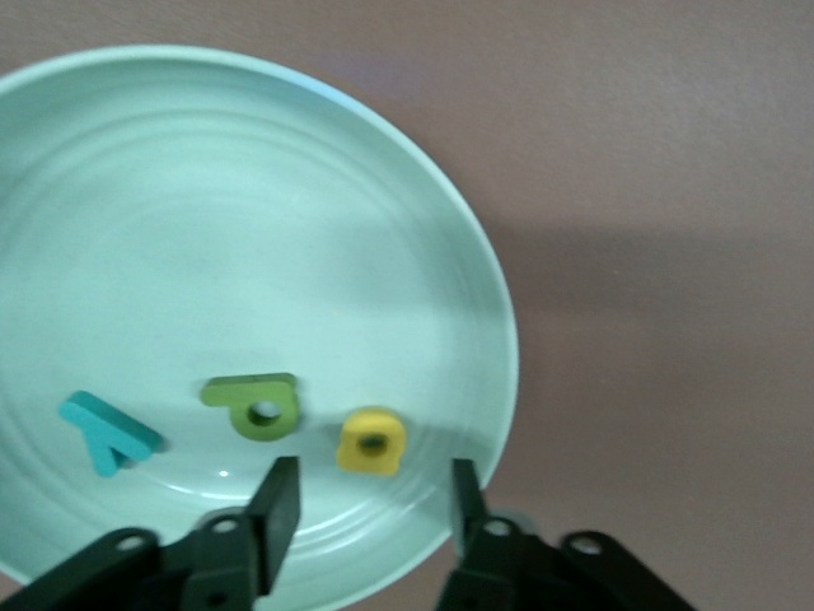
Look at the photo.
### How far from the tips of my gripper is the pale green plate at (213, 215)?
Around 10.4 centimeters

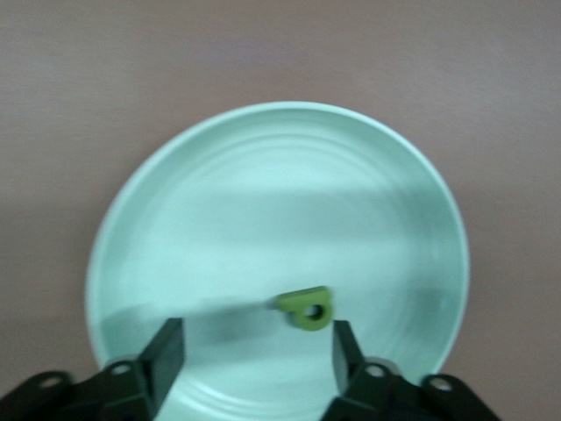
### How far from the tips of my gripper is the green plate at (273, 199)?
Around 7.0 centimeters

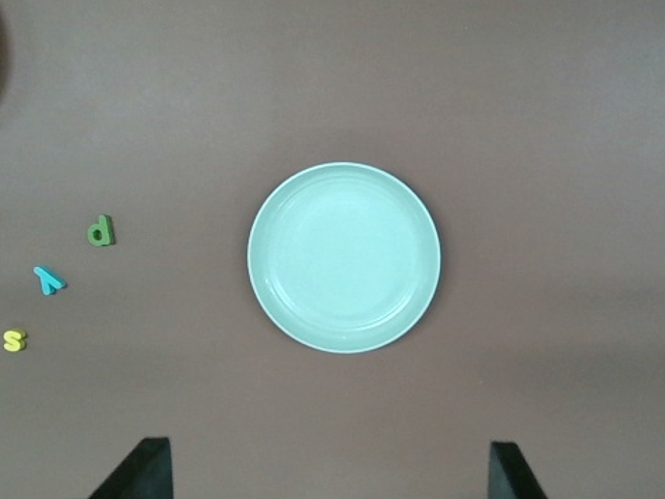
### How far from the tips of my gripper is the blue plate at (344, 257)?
Around 41.2 centimeters

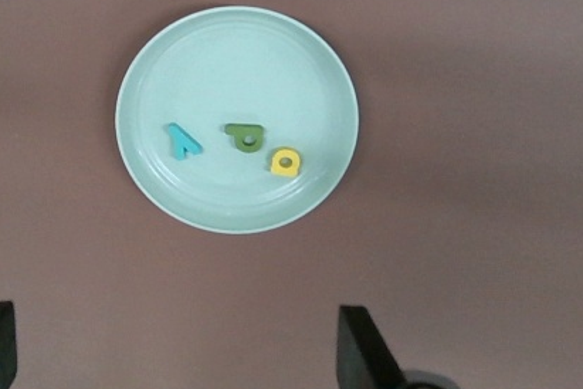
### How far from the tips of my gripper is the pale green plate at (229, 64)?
Around 30.5 centimeters

